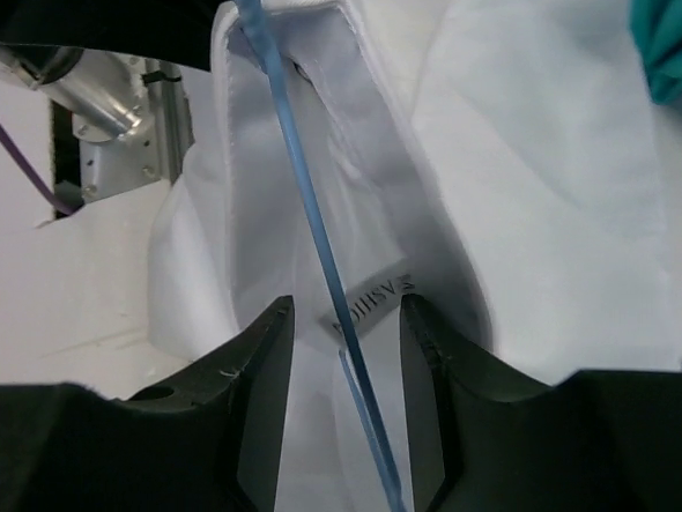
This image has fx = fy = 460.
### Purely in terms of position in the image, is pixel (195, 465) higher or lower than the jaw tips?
In the image, pixel (195, 465) appears lower than the jaw tips.

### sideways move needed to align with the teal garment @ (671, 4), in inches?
For the teal garment @ (671, 4): 7.9 in right.

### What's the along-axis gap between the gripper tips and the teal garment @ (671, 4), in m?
About 0.203 m, forward only.

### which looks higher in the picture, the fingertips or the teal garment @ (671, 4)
In the picture, the teal garment @ (671, 4) appears higher than the fingertips.

